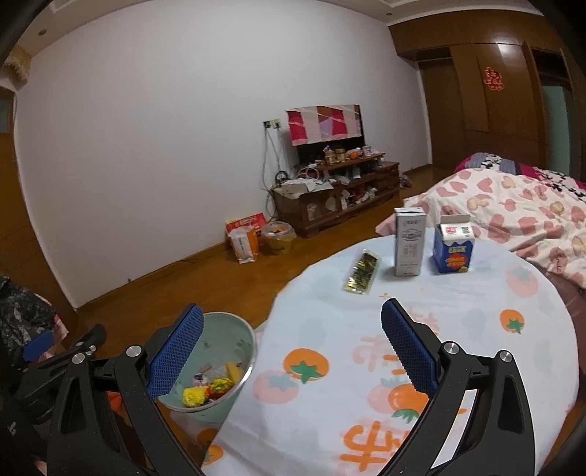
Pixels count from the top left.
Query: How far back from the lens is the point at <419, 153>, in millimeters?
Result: approximately 3348 millimeters
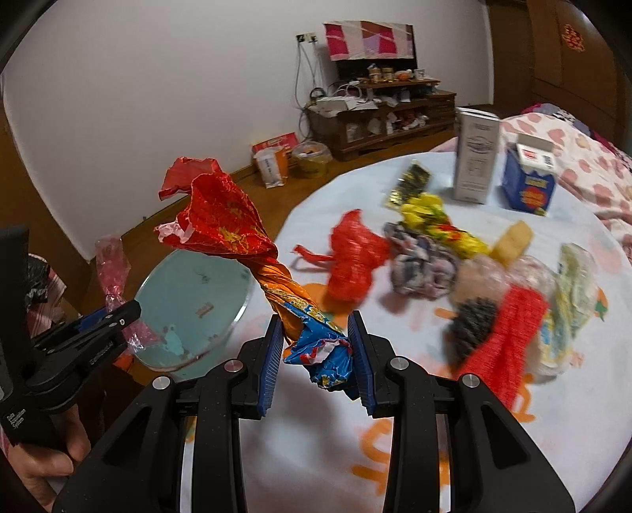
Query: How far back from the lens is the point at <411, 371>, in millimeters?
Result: approximately 69 millimeters
